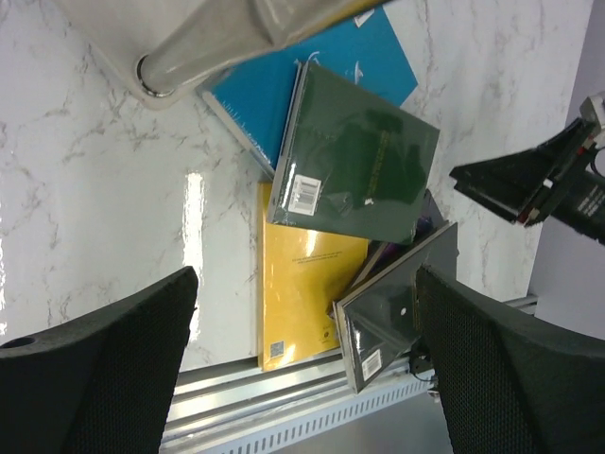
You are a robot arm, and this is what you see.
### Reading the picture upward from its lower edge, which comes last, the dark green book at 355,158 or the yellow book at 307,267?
The dark green book

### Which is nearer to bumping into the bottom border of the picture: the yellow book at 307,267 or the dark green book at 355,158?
The yellow book

